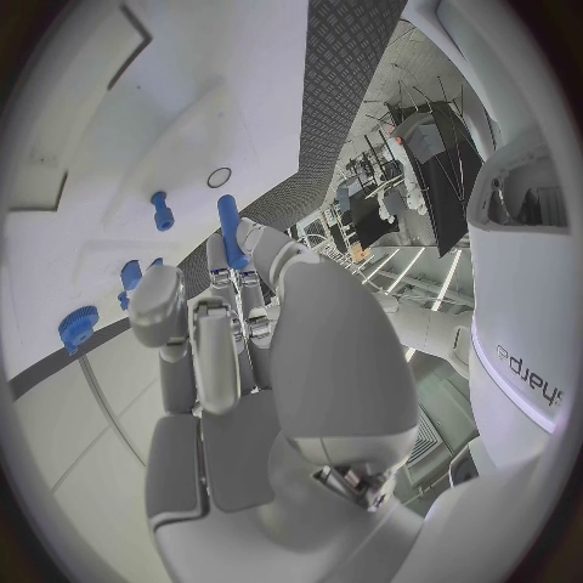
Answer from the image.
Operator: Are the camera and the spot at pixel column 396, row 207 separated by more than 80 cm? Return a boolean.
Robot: true
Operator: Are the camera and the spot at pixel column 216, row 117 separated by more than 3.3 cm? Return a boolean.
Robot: true
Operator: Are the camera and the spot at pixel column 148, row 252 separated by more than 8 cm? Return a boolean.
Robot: true
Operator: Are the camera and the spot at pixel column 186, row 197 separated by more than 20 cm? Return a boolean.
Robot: false
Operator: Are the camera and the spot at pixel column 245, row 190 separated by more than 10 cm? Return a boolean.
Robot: true
